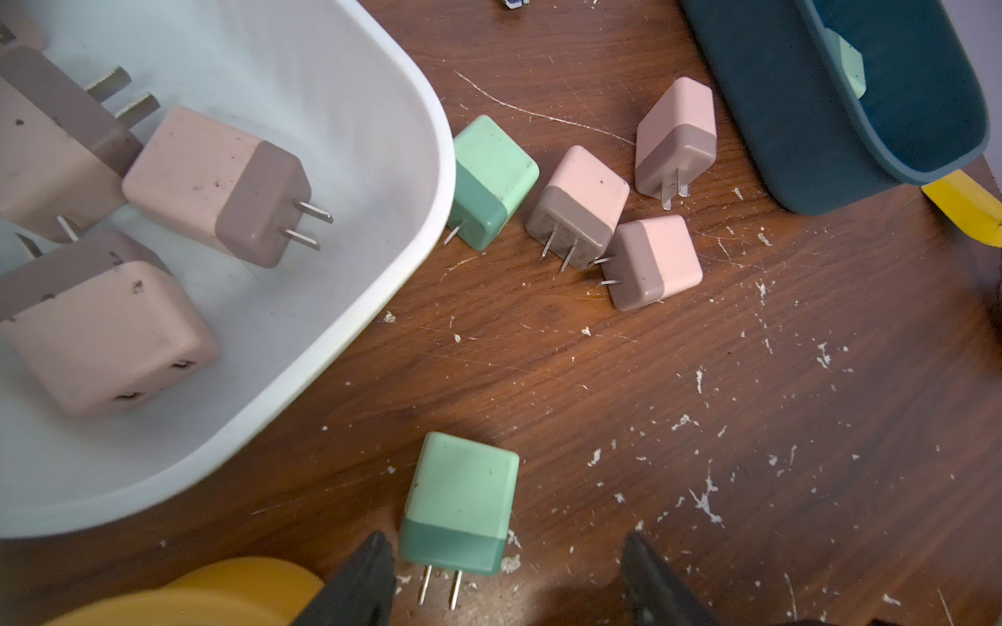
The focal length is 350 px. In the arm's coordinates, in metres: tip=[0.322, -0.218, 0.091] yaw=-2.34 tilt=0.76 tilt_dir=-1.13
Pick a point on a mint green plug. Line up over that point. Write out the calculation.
Mint green plug: pixel (461, 504)
Where the gripper would land: (465, 506)
Gap right in the picture ≈ -0.002 m
Gap up in the picture ≈ 0.001 m
Picture right, in the arm's axes = (cos(yaw), sin(yaw)) = (cos(-2.34), sin(-2.34)) = (-0.696, -0.718)
Picture up, in the arm's axes = (-sin(yaw), cos(yaw)) = (0.718, -0.696)
Move = gap right × picture right + gap up × picture up = -0.002 × (-0.696, -0.718) + 0.001 × (0.718, -0.696) = (0.002, 0.001) m
Goal = tip + move = (0.322, -0.218) + (0.002, 0.001) = (0.324, -0.217) m
Distance to move = √(0.002² + 0.001²) = 0.002 m
Lined up before moving (within 0.02 m)? 0.002 < 0.02, so yes
